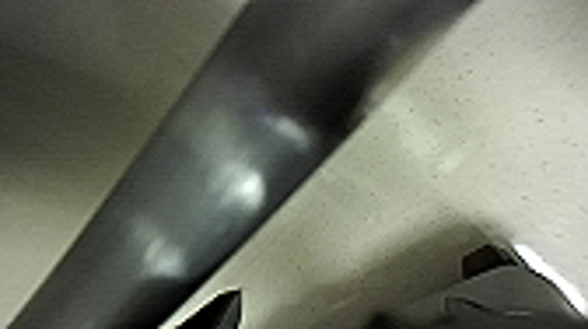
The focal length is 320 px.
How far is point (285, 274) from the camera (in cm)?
76.3
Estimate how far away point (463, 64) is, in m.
0.622
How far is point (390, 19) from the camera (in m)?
0.087
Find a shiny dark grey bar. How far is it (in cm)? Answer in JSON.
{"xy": [260, 117], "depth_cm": 9.6}
